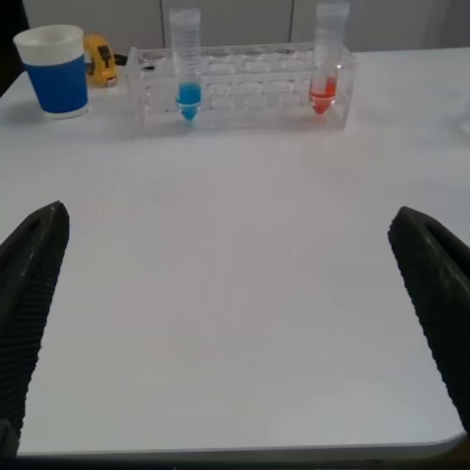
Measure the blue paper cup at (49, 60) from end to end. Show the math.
True size ≈ 10.6 cm
Endpoints: (47, 27), (53, 118)
Apparent size = √((53 - 47)² + (118 - 27)²) = 91 px
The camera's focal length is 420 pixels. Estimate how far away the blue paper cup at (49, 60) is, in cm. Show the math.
Distance = focal length · true size / apparent size = 420 · 10.6 / 91 = 48.9 cm
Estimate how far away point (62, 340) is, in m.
0.27
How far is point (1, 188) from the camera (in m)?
0.41
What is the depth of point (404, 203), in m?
0.36
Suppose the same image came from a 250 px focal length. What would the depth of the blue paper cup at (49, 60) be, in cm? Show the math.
Distance = focal length · true size / apparent size = 250 · 10.6 / 91 = 29.1 cm
